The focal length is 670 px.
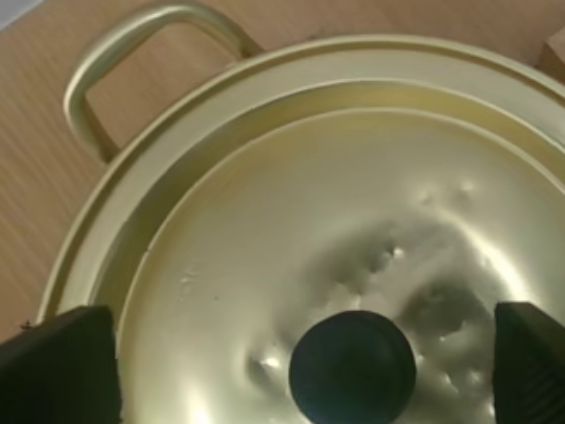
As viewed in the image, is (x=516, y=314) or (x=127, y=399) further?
(x=127, y=399)

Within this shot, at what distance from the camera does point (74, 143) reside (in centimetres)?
27.9

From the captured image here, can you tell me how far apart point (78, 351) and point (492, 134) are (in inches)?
4.47

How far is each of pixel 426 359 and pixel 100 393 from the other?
7.6 cm

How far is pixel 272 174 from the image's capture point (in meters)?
0.18

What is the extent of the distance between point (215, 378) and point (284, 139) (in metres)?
0.06

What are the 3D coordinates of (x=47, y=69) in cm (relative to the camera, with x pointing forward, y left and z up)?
(28.8, 9.7, 6.0)

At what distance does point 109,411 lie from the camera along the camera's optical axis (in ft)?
0.39

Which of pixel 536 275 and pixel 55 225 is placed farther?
pixel 55 225

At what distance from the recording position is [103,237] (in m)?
0.18

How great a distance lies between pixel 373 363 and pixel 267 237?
48 mm

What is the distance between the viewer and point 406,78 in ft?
0.56

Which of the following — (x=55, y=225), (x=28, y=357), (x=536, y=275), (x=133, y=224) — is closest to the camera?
(x=28, y=357)

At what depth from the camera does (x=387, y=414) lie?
14.8 centimetres

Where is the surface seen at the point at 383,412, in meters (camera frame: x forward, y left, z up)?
(0.146, -0.022, -0.043)

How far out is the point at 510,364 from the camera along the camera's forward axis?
0.350 ft

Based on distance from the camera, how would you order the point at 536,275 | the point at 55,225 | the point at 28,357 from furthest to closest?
the point at 55,225
the point at 536,275
the point at 28,357

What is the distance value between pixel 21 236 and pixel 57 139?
0.04 meters

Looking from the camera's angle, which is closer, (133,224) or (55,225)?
(133,224)

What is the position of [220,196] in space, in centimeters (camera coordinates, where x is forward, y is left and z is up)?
(18.1, 1.6, 0.4)

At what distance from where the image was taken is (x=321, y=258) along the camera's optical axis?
6.65 inches

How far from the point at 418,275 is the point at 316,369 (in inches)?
1.53

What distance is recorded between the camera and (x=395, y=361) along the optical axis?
5.70 inches
